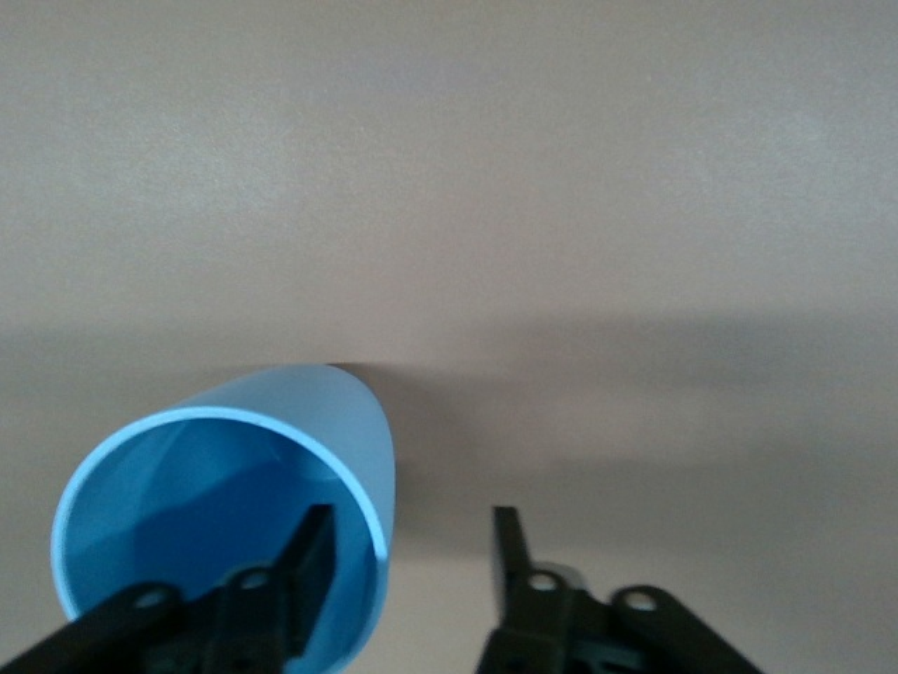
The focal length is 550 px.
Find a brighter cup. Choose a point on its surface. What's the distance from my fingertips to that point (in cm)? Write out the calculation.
Where the fingertips would meet: pixel (416, 537), depth ≈ 16.4 cm
Brighter cup: pixel (194, 494), depth ≈ 18.3 cm
Forward = object depth − fingertip depth = 18.3 − 16.4 = 1.9 cm
Right of the fingertips ≈ -7.7 cm
Down from the fingertips ≈ -0.7 cm
Straight-line distance = √(forward² + right² + down²) = √(1.9² + (-7.7)² + (-0.7)²) = 8.0 cm
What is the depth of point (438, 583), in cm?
24.4
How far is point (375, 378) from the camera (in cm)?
22.8
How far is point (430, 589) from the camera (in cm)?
24.4
